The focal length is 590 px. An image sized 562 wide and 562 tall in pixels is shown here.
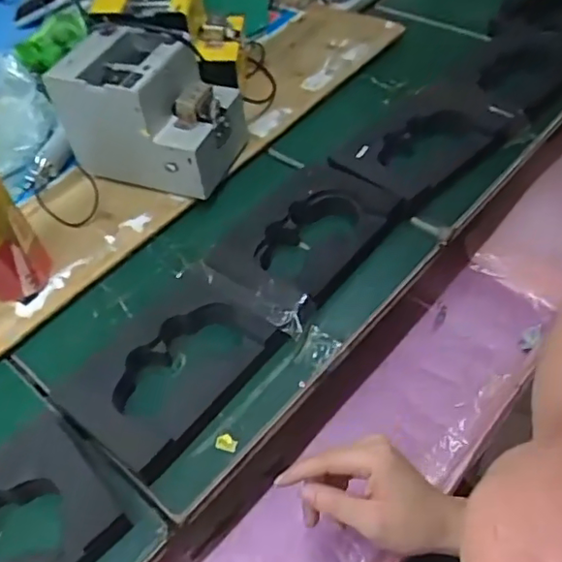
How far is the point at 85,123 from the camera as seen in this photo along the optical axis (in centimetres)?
68.6

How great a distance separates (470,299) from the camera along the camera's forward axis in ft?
2.336

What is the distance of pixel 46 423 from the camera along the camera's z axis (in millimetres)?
519

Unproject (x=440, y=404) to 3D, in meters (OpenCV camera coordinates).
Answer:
(0.170, 0.132, 0.627)

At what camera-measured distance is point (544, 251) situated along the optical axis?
742 millimetres

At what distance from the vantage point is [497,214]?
0.771 m

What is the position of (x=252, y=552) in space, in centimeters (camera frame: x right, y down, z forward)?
(-2.7, 25.3, 54.4)

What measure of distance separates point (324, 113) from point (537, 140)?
283 millimetres

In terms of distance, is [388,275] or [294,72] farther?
[294,72]

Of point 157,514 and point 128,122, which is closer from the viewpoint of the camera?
point 157,514

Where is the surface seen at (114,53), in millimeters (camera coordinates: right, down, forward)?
(-205, -281, 724)

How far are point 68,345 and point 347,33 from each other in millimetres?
665

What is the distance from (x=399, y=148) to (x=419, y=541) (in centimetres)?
45.3

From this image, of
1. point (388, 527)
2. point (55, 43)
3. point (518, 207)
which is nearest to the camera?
point (388, 527)

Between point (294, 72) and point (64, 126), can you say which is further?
point (294, 72)

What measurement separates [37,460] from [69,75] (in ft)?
1.361

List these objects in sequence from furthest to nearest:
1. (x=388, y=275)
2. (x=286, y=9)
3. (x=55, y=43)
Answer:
(x=286, y=9) → (x=55, y=43) → (x=388, y=275)

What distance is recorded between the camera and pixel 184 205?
70.4 cm

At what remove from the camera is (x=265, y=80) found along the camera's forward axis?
863 millimetres

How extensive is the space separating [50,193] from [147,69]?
0.221 m

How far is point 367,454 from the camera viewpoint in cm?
45.8

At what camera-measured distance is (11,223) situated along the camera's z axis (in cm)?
57.9

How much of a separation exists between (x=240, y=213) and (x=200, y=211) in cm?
4.9
